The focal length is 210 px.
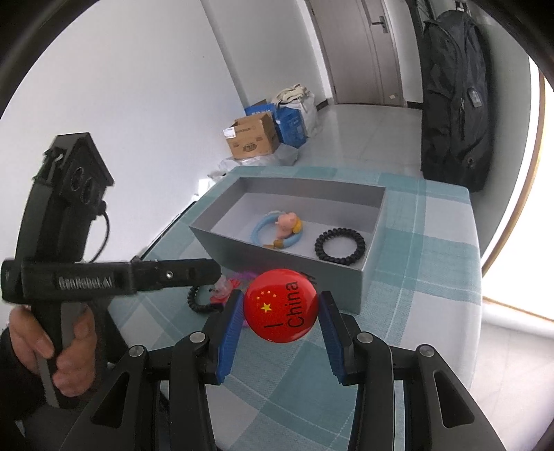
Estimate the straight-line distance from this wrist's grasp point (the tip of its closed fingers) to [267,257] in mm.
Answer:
48

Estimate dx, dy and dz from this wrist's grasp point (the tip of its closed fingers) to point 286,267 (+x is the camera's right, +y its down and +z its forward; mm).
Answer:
(2, -16, 36)

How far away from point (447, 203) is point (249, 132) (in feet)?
3.65

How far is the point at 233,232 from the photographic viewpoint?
272mm

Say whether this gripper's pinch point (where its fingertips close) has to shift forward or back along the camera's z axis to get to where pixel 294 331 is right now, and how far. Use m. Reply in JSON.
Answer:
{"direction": "back", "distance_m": 0.018}

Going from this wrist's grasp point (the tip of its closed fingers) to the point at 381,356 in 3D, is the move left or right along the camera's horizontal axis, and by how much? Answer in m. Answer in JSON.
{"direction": "right", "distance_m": 0.034}

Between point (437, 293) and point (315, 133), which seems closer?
point (437, 293)

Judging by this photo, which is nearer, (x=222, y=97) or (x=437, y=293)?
(x=437, y=293)

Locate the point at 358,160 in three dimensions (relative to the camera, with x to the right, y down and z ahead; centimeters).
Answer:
(45.0, -47.0, 113.8)

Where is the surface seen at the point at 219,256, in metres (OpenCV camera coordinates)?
(-0.069, 0.017, 0.229)

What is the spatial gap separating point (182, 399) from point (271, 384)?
0.12 m

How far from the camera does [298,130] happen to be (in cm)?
137.1

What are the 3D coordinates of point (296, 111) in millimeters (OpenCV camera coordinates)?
(96, -902, 1291)

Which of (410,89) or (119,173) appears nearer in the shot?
(119,173)

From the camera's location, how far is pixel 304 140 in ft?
4.79

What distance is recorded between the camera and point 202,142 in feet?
3.56

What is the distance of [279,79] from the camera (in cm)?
144.6

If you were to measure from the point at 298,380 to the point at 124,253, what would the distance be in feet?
3.62

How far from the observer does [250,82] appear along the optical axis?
1.23 m

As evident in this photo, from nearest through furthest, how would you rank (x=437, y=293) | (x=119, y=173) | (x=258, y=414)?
(x=258, y=414) < (x=437, y=293) < (x=119, y=173)

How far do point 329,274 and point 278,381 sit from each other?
95 millimetres

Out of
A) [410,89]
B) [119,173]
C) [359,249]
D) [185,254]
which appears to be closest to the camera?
[359,249]

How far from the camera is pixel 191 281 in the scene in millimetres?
132

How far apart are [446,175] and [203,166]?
118.1 cm

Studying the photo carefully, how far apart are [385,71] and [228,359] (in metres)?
2.58

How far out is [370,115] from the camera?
5.500ft

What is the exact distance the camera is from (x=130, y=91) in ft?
2.09
